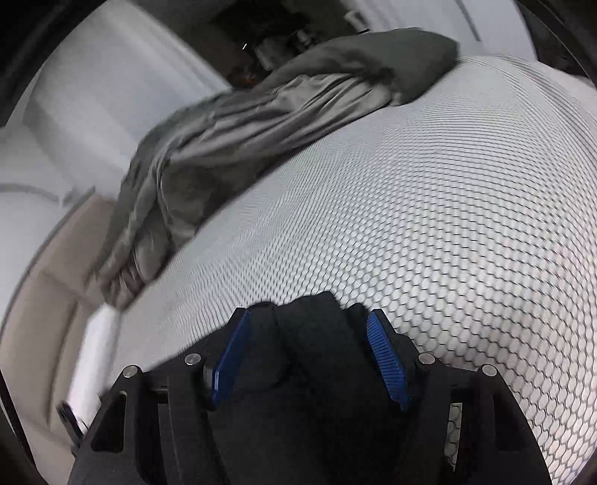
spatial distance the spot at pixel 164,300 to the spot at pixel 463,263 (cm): 67
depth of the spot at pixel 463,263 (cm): 16
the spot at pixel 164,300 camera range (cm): 55
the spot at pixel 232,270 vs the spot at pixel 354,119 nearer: spot at pixel 232,270
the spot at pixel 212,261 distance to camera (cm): 47
